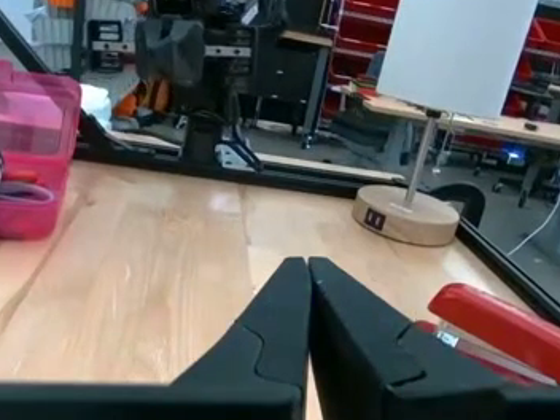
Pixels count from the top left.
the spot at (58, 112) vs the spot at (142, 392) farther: the spot at (58, 112)
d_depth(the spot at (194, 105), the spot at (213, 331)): 30.4 cm
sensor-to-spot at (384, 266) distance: 58.7 cm
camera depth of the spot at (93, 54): 55.2 cm
